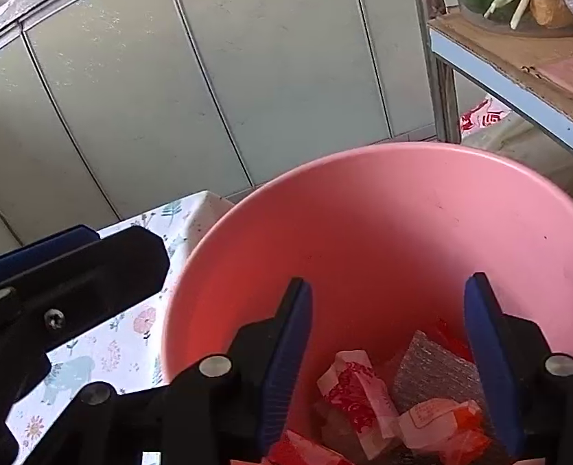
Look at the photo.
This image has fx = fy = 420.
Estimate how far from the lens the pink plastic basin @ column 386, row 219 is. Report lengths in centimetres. approx. 28.9 centimetres
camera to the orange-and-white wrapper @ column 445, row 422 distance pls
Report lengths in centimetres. approx. 25.2 centimetres
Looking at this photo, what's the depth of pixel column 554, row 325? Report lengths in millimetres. approx. 212 millimetres
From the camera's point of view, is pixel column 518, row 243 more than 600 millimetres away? no
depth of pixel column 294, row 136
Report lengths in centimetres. approx. 106.5 centimetres
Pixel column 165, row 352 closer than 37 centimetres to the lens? yes
